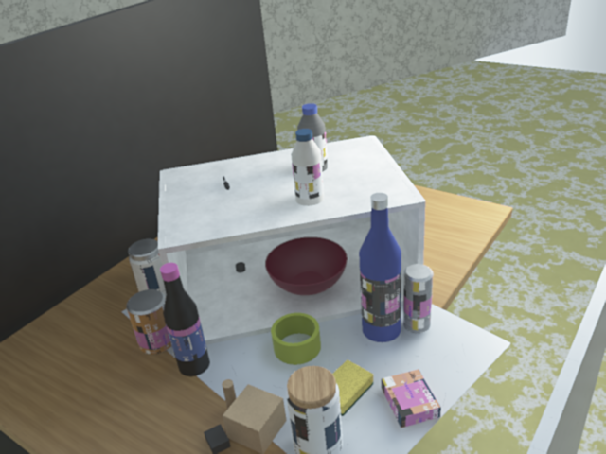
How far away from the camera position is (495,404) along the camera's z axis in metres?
2.060

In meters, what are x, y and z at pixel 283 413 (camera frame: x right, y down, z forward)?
(-0.032, 0.309, 0.953)

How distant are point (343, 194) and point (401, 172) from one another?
5.51 inches

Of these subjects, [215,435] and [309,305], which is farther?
[309,305]

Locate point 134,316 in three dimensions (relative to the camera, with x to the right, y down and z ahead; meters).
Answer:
(-0.314, 0.167, 1.077)

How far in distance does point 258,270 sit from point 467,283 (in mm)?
1584

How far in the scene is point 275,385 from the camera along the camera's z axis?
103.8 centimetres

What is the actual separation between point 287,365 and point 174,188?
0.429 meters

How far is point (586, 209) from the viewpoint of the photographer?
10.056 feet

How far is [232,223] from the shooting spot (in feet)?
3.466

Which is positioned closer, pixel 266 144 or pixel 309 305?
pixel 309 305

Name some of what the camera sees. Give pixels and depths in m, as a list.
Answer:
- can (149, 321): 1.081 m
- jar (147, 265): 1.197 m

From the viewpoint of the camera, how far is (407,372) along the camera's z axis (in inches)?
39.53

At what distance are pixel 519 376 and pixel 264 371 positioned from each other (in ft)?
4.687

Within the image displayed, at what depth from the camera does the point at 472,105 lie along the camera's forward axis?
4.405 meters

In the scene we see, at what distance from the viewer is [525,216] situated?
3061 mm

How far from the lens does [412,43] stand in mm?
4919

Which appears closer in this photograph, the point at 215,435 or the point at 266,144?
the point at 215,435
